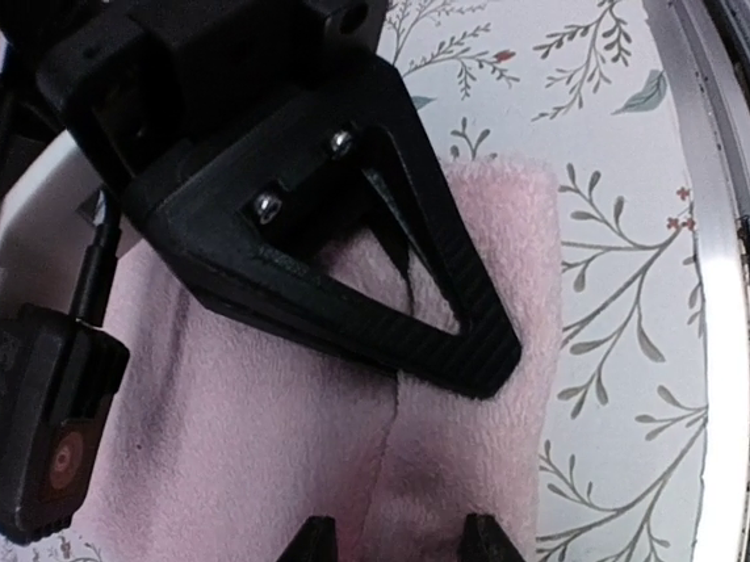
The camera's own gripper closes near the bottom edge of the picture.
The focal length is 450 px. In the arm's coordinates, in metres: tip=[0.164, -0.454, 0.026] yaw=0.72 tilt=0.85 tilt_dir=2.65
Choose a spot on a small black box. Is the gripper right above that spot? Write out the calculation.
Small black box: pixel (42, 420)
Spot straight below the gripper: (418, 528)
Error right in the image ~ -0.054 m
Error up in the image ~ 0.019 m
Image right, in the arm's axes = (cos(yaw), sin(yaw)) = (cos(0.72), sin(0.72)) = (0.752, 0.659)
Image up, in the arm's axes = (-sin(yaw), cos(yaw)) = (-0.659, 0.752)
Move = error right * image right + error up * image up = -0.054 * (0.752, 0.659) + 0.019 * (-0.659, 0.752) = (-0.053, -0.021) m
New position = tip + move = (0.164, -0.454) + (-0.053, -0.021) = (0.111, -0.475) m
Length of the move = sqrt((-0.053)**2 + (-0.021)**2) = 0.057 m
Lined up (within 0.02 m)? 0.057 >= 0.02, so no
